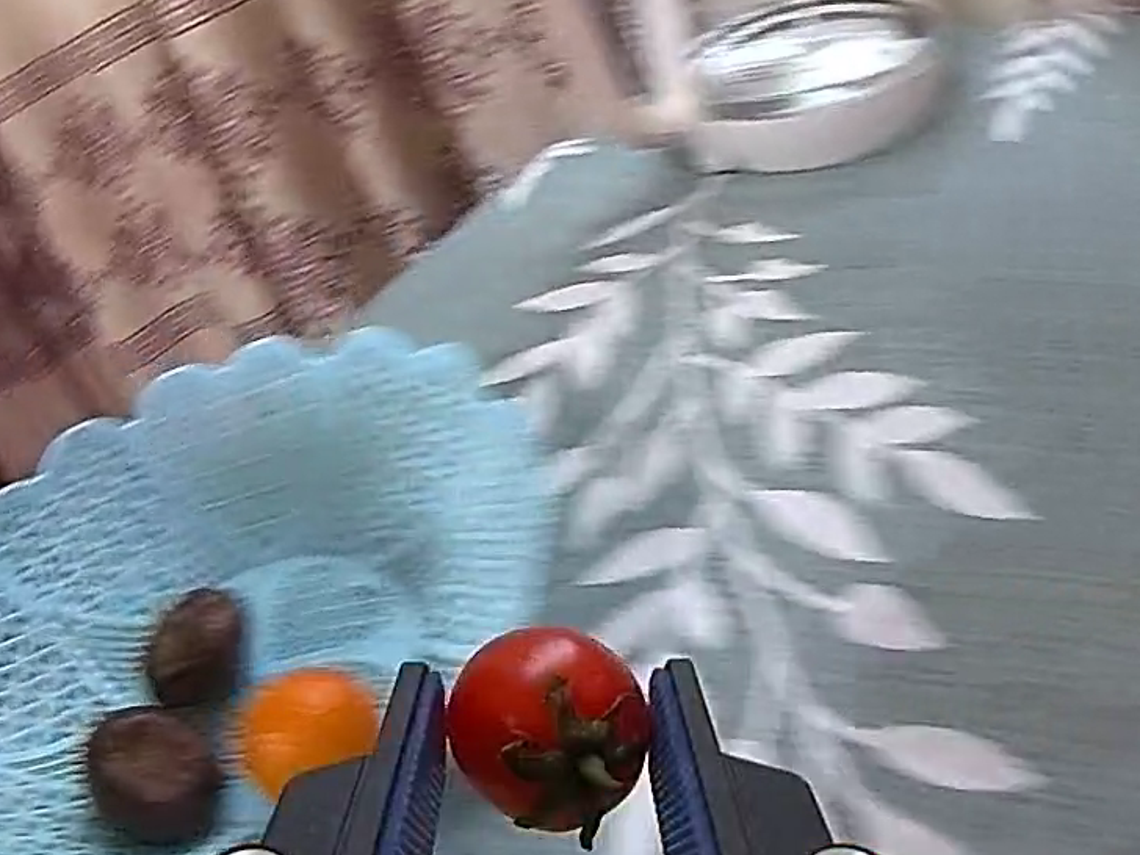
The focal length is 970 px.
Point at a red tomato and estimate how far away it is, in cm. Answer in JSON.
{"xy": [550, 714], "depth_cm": 11.9}
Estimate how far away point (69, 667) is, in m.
0.296
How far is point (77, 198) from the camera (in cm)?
114.3
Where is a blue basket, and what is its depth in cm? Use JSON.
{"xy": [359, 489], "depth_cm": 32.9}
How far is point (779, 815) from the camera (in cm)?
8.8
